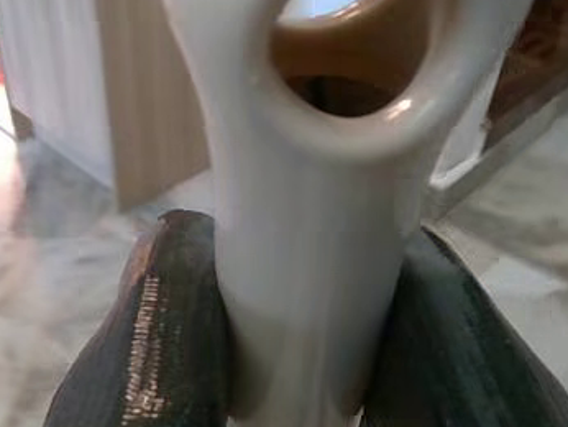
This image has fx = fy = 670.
What's the range from the camera to the surface at (302, 220)? Answer: 2.5 in
The surface at (365, 411) — depth? Answer: 3.5 in
camera to the surface at (283, 398) distance pls Answer: 3.2 in
Estimate how far the surface at (365, 411) lies from the surface at (350, 306) in the physical scene. Answer: 1.0 in
How far off is the surface at (274, 273) from whoever took this picture? Answer: 2.7 in
Please tell me the depth of the surface at (350, 306) as seen from the camera. Answer: 2.8 in
At what distance from the camera does the surface at (248, 363) appear? Answer: 3.2 in
How far do you reckon the surface at (302, 220) is from the surface at (248, 363)? Answer: 1.0 in
